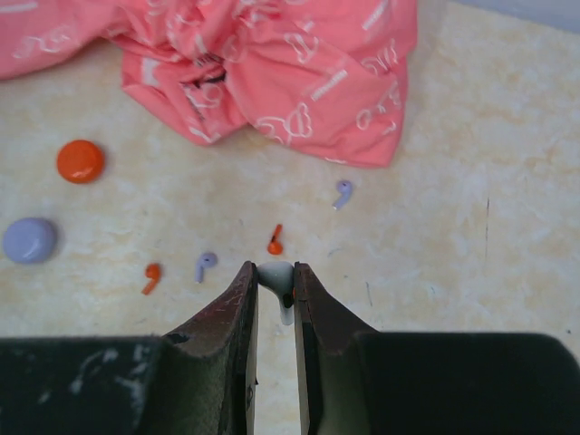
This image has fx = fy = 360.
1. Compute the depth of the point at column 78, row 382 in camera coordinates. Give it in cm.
Maybe 3.0 cm.
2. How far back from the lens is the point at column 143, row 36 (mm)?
Estimated at 374 mm.
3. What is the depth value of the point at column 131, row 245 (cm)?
Maybe 37.8 cm.
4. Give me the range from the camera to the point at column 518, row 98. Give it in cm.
I'd say 40.5 cm.
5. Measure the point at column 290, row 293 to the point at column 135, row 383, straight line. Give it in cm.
The distance is about 11.5 cm.
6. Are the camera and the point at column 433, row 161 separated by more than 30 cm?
yes
